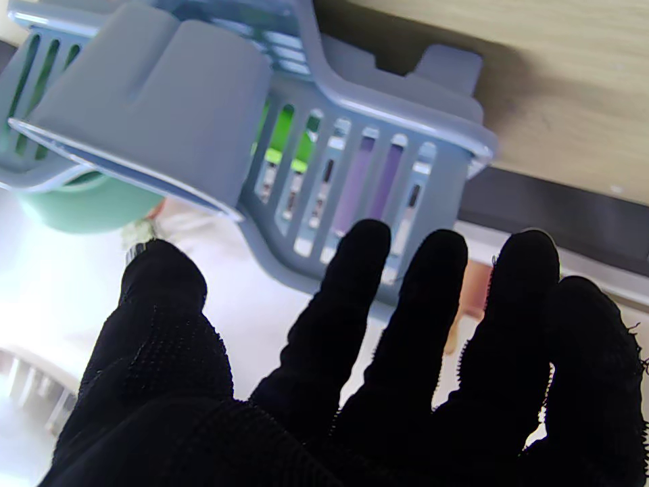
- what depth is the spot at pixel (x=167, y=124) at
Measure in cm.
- 21.6 cm.
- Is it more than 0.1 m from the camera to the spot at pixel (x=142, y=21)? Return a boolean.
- True
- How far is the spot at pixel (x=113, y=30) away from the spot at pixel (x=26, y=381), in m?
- 1.100 m.
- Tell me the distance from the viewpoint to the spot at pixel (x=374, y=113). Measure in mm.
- 243 mm.
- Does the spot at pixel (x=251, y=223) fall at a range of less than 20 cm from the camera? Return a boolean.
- False
